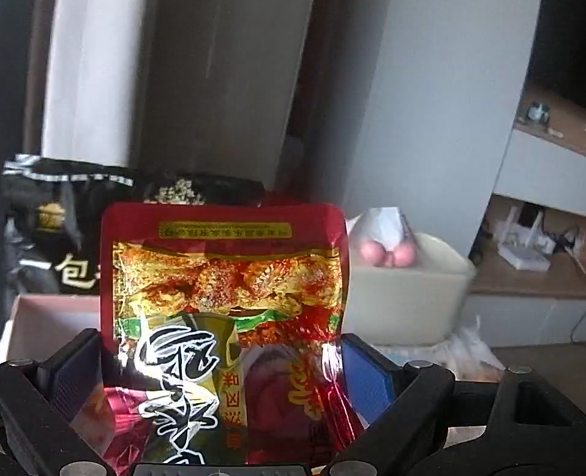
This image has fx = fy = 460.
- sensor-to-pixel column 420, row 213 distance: 120 cm
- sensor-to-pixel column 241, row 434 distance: 12 cm
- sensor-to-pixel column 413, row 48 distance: 100 cm
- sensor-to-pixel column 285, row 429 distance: 12 cm
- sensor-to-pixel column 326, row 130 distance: 121 cm
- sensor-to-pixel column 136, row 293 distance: 12 cm
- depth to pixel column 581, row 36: 119 cm
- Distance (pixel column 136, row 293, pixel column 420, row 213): 114 cm
